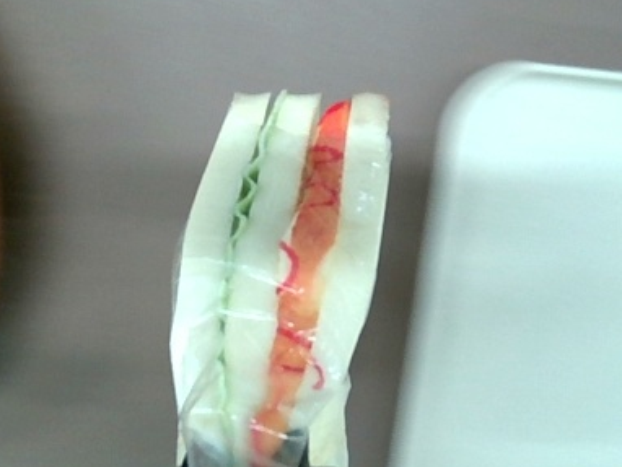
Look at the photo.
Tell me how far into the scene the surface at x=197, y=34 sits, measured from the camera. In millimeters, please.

289 mm

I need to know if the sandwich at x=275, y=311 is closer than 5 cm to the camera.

nope

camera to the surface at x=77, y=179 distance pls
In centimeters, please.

30.6 cm

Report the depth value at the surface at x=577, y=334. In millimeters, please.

324 mm

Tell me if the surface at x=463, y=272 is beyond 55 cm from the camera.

nope

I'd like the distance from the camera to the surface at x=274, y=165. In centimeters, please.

15.7 cm

